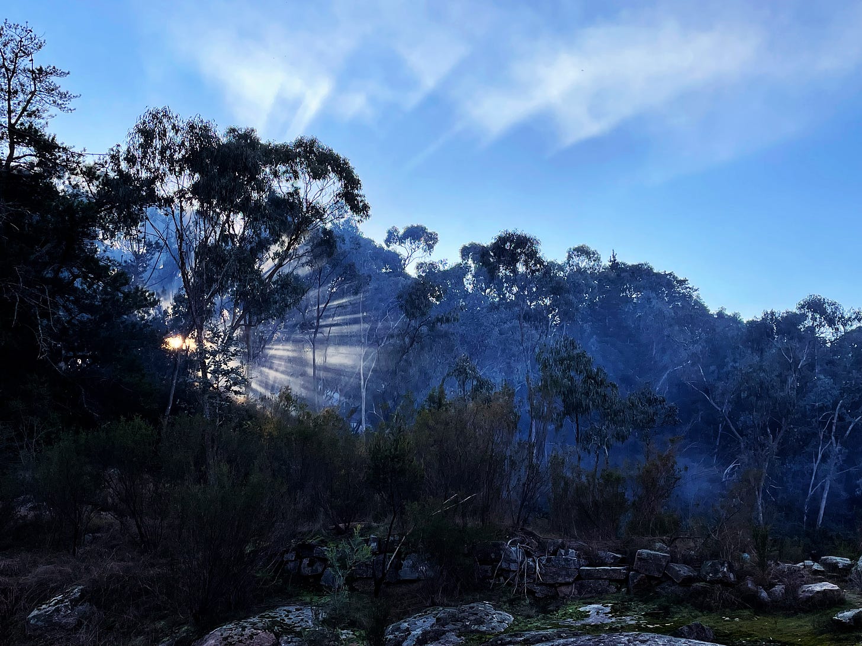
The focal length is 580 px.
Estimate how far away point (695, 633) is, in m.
5.363
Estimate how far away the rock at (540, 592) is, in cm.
762.1
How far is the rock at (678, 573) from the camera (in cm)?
703.3
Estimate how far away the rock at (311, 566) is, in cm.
861.7
